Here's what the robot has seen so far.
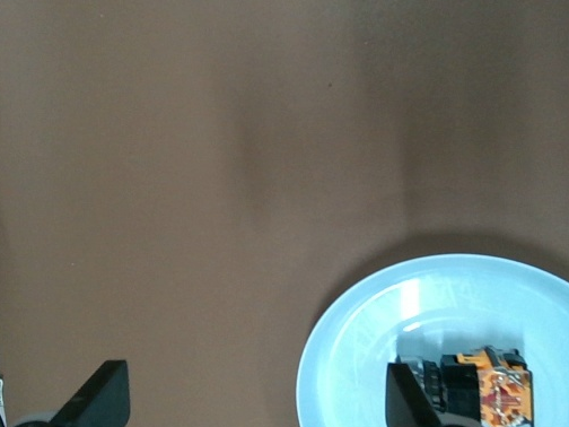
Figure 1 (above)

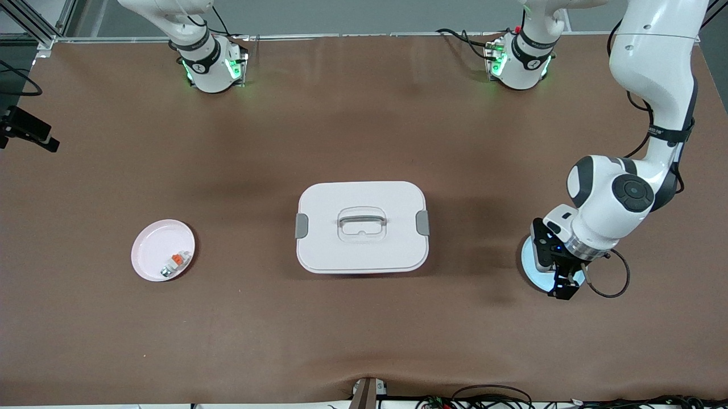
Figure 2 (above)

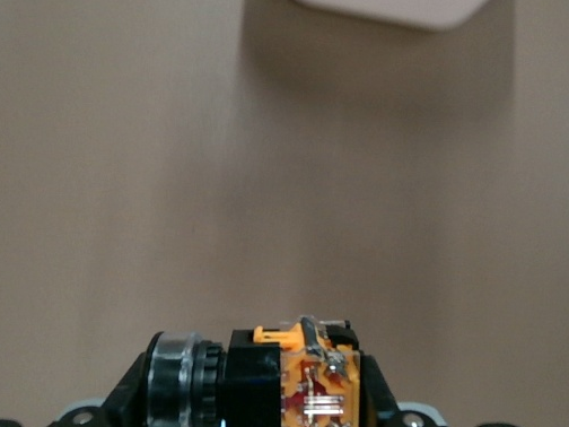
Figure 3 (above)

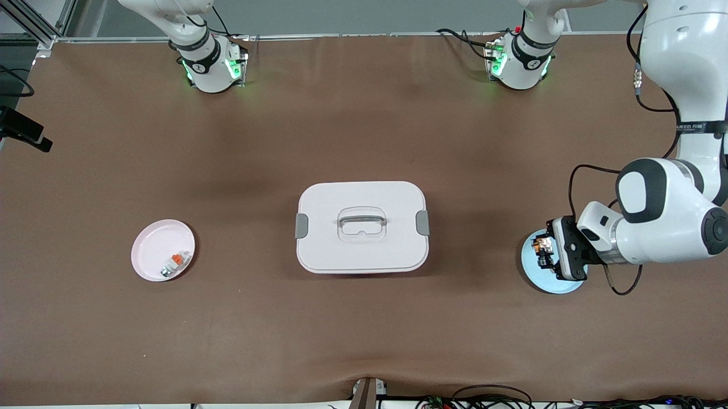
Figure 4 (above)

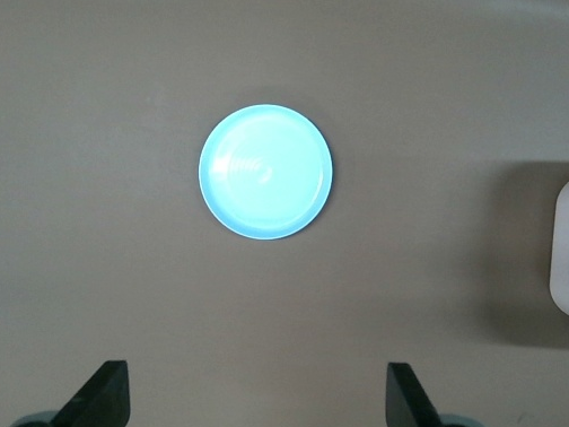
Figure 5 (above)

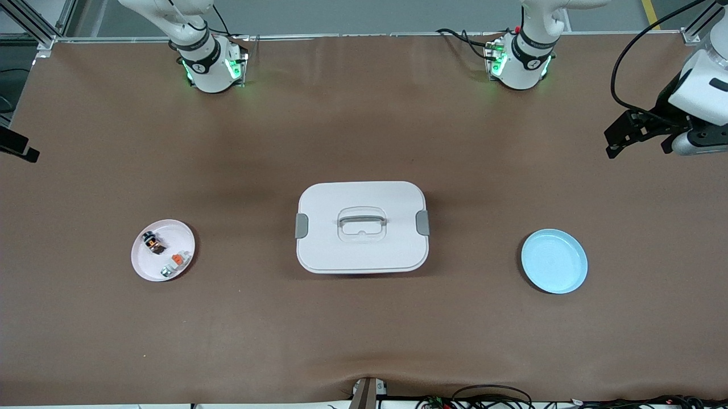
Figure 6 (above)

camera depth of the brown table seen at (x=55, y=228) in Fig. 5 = 65 centimeters
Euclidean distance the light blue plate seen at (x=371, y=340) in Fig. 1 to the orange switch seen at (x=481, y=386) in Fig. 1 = 6 centimeters
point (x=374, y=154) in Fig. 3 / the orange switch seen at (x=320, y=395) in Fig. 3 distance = 28 centimeters
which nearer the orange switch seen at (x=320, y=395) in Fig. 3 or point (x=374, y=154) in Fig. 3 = The orange switch seen at (x=320, y=395) in Fig. 3
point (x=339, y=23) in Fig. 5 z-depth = 61 centimeters
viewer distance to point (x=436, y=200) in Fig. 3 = 38 centimeters
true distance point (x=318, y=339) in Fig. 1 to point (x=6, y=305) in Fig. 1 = 26 centimeters
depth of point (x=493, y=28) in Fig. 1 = 22 centimeters
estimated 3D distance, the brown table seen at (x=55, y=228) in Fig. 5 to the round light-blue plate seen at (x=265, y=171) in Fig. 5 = 33 centimeters
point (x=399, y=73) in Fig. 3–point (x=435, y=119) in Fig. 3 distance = 5 centimeters
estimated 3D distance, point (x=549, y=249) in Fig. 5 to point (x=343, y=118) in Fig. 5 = 34 centimeters
